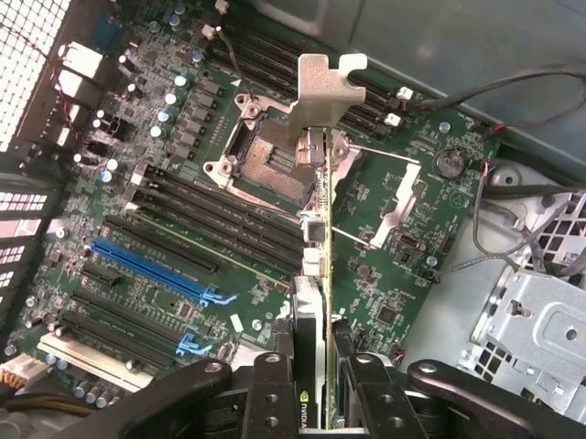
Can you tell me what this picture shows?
A black gripper holds a graphics card upright above a green motherboard inside an open computer case.
Which is at less depth: the point at x=540, y=334 or the open processor socket at x=265, y=160?
point at x=540, y=334
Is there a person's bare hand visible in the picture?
No, there isn't.
How far does the camera sit from the motherboard at x=394, y=303 in cm? Leave out the unit.
27.5
Ranking pixel x=568, y=48 and pixel x=246, y=31 by distance from the camera, which comes out farther?
pixel x=246, y=31
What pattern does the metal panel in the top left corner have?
A mesh of small holes
Looking at this photo, is pixel x=238, y=346 or pixel x=417, y=43 farther from where the picture was taken?
pixel x=238, y=346
